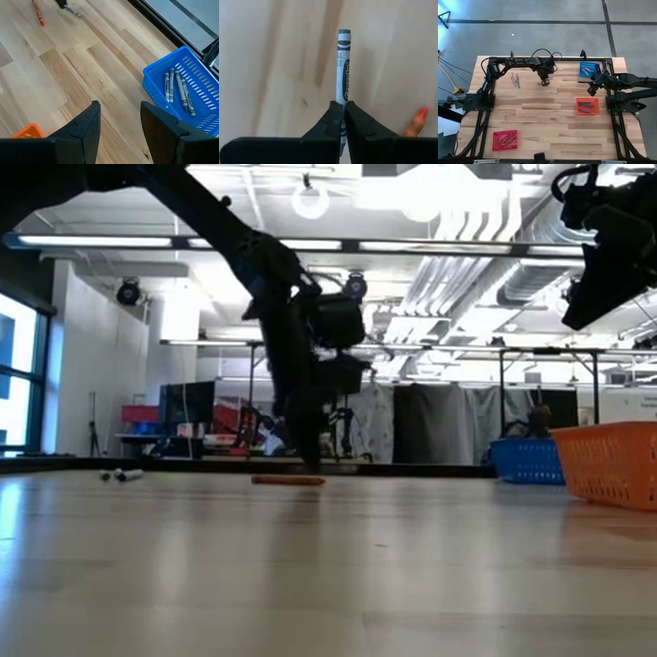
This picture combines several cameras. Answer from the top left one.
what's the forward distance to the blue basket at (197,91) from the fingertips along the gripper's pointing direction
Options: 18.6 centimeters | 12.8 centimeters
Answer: 18.6 centimeters
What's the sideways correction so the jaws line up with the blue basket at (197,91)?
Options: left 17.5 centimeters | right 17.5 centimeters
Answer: right 17.5 centimeters
